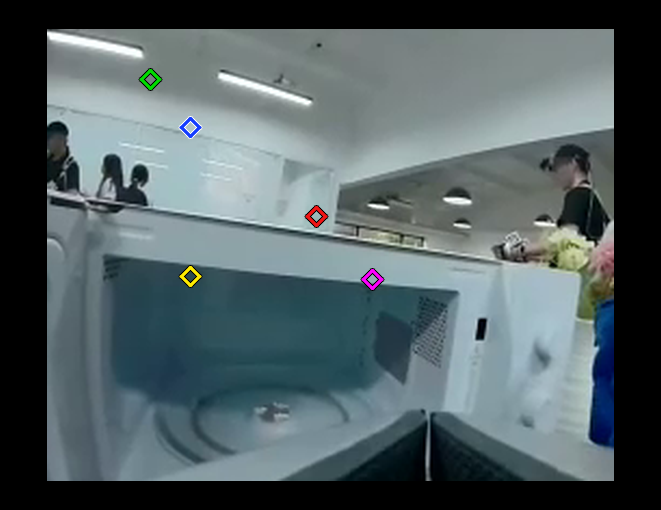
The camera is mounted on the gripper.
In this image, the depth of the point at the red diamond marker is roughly 5.77 m.
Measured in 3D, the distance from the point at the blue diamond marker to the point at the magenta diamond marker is 5.19 m.
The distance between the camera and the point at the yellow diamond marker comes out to 0.48 m.
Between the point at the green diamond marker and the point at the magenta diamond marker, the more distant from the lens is the point at the green diamond marker.
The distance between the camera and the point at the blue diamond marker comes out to 4.64 m.
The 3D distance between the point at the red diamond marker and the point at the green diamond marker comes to 3.31 m.
